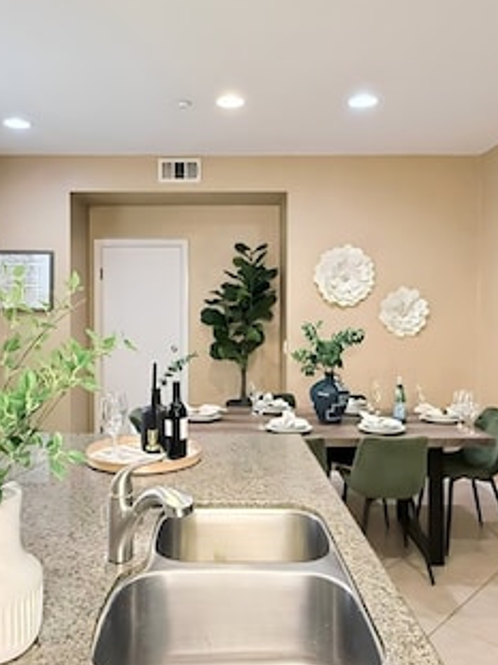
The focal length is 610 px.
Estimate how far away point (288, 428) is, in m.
3.348
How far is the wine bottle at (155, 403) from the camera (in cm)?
204.5
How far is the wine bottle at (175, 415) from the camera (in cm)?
200.8
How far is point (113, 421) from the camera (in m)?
2.020
